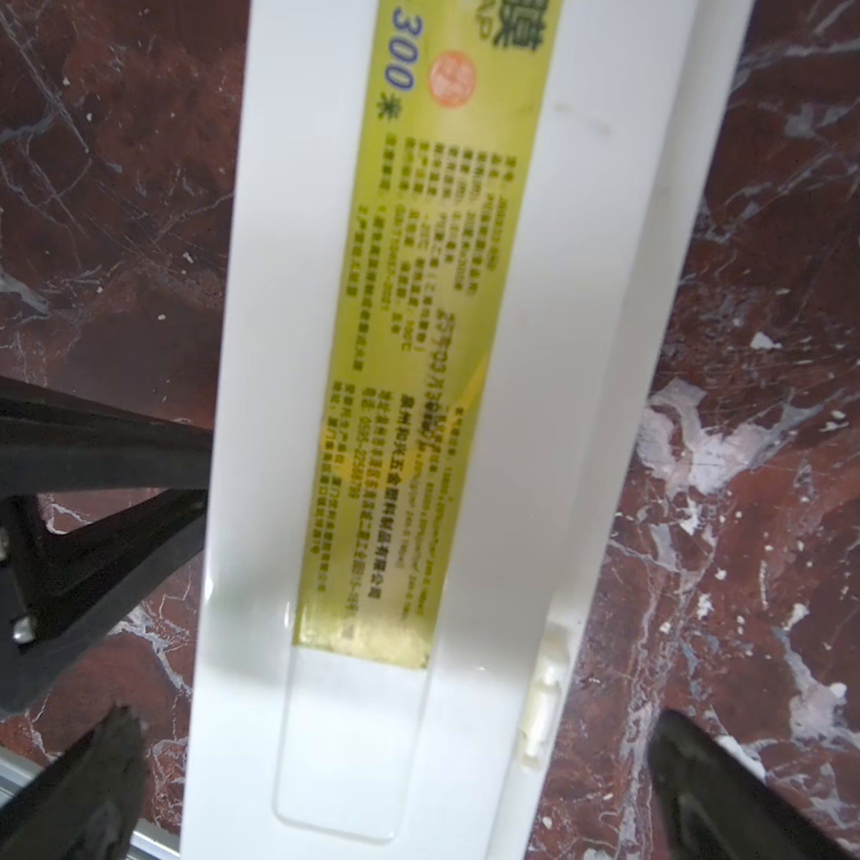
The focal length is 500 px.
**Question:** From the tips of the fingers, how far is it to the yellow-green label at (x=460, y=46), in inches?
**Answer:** 4.4 in

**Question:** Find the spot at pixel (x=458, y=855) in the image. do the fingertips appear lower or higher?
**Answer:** higher

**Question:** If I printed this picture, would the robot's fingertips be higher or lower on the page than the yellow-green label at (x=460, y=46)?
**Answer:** lower

